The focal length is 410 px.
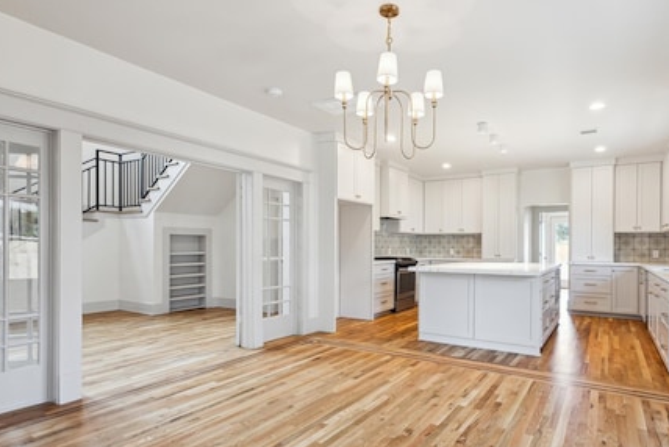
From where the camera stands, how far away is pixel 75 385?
11.2ft

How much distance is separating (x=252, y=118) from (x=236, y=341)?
2.60 m

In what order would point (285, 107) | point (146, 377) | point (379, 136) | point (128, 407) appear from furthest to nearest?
1. point (379, 136)
2. point (285, 107)
3. point (146, 377)
4. point (128, 407)

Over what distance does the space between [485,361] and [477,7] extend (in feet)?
10.3

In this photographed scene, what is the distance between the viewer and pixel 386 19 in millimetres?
2785

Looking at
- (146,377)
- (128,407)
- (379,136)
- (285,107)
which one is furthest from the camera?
(379,136)

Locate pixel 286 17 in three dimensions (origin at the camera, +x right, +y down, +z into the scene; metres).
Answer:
(-0.29, -1.36, 2.91)

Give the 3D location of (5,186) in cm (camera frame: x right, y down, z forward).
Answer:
(-227, -24, 328)

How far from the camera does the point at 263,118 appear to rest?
16.5 feet

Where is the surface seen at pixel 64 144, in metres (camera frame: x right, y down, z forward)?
(-1.95, -0.57, 3.41)

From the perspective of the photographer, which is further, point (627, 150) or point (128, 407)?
point (627, 150)

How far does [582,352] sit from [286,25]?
13.9ft

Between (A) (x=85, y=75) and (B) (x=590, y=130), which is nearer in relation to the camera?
(A) (x=85, y=75)

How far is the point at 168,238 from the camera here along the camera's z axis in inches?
303

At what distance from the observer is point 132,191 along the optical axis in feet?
26.7

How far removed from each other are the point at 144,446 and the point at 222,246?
5.93m

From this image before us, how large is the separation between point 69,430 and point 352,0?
3253 millimetres

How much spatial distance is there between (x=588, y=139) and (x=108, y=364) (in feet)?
21.0

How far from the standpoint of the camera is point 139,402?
330 cm

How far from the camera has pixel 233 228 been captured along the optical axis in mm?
8272

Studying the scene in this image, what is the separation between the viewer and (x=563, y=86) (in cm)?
375

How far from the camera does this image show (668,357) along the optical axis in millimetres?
3286
